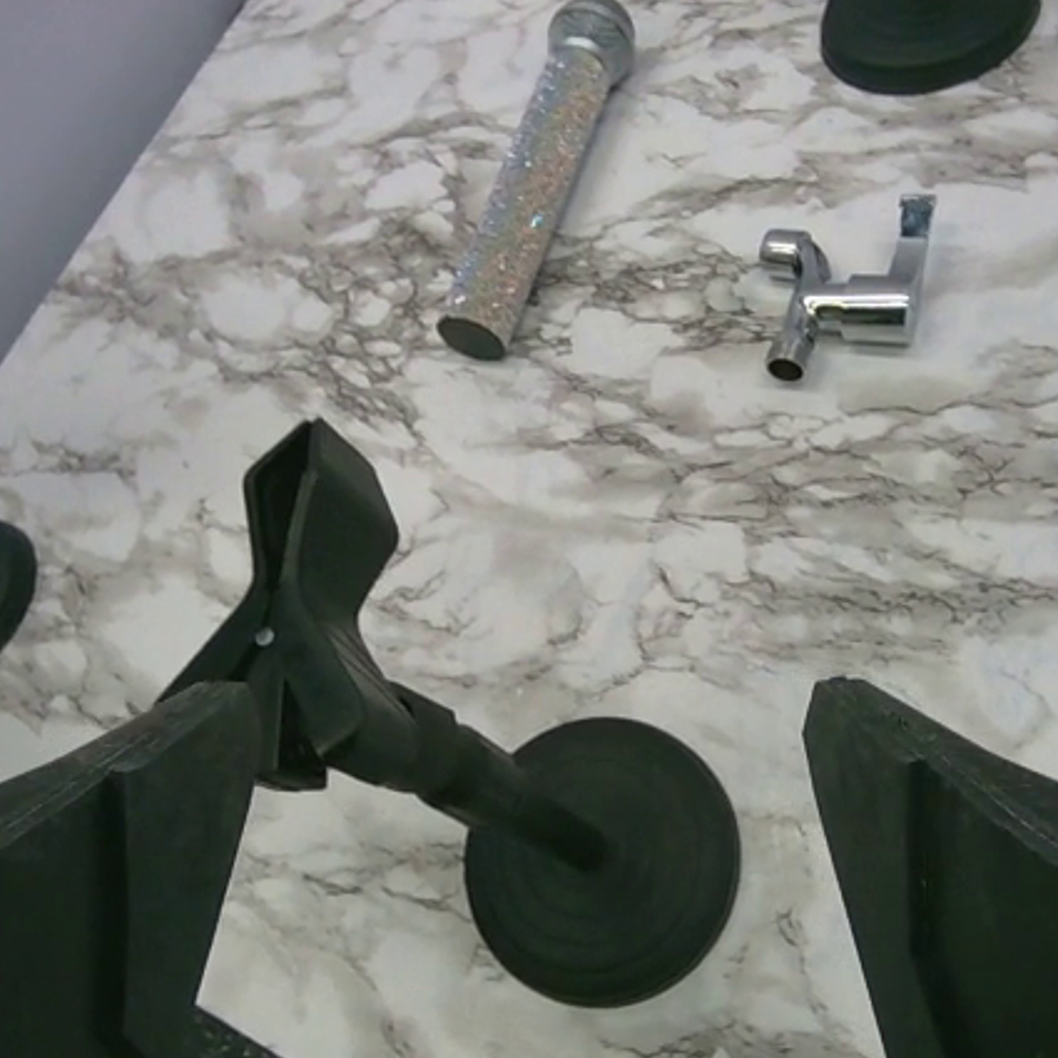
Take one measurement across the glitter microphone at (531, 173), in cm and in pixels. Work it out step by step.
True size ≈ 3.9 cm
Opposite edges: (503, 163), (568, 187)
Size in the image = √((568 - 503)² + (187 - 163)²) = 69 px
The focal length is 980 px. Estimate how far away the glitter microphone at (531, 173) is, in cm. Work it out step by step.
Depth = focal length × true size / size in the image = 980 × 3.9 / 69 = 55.4 cm
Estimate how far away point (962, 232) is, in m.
0.455
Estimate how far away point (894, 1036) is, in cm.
11.3
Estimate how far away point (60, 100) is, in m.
0.717
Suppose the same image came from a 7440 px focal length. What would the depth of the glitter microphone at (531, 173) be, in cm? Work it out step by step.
Depth = focal length × true size / size in the image = 7440 × 3.9 / 69 = 420.5 cm
